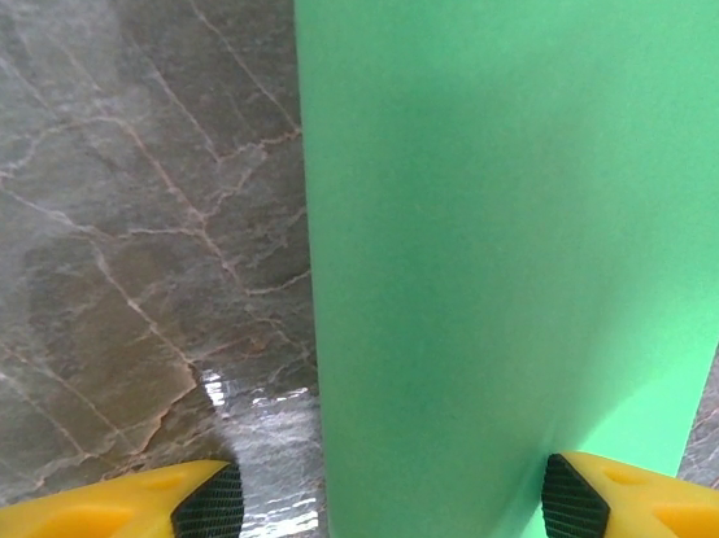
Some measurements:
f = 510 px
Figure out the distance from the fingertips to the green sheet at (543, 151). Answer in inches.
about 2.4 inches
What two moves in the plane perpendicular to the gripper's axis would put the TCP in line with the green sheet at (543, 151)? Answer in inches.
right by 0.9 inches, then up by 2.2 inches
